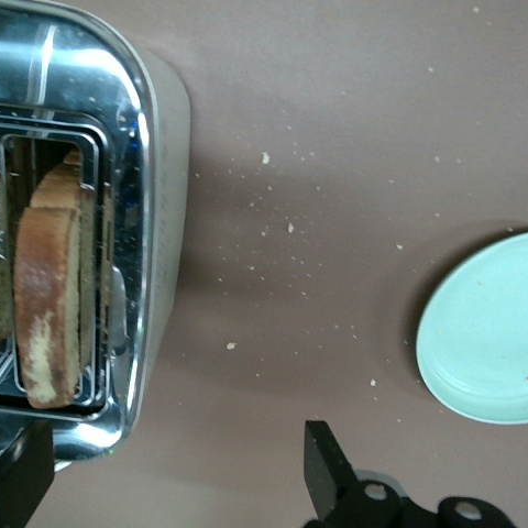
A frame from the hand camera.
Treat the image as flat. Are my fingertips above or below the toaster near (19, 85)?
Below.
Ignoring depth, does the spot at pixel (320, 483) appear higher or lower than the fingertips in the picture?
Lower.
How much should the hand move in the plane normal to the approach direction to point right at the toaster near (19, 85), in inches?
2.7 inches left / 5.4 inches up.
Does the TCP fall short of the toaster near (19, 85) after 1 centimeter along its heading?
Yep.
